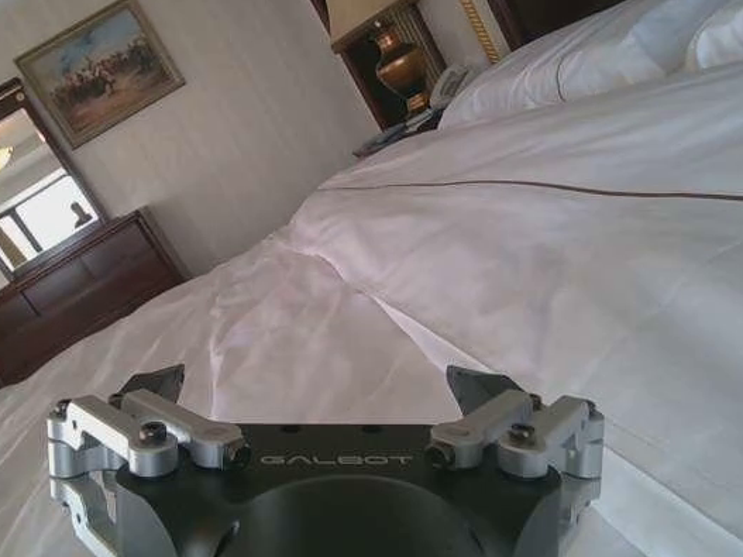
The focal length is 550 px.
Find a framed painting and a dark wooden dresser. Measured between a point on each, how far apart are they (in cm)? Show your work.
Framed painting: pixel (107, 68), depth ≈ 326.1 cm
Dark wooden dresser: pixel (92, 284), depth ≈ 294.7 cm
Gap in the image plane ≈ 126.1 cm
Depth gap = 326.1 − 294.7 = 31.4 cm
Straight-line distance = √(gap in the image plane² + depth gap²) = √(126.1² + 31.4²) = 130.0 cm
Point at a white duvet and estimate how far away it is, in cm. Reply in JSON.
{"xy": [605, 298], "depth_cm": 32.9}
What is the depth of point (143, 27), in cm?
326.5
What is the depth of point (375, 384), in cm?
49.4
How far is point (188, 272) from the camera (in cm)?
344.3
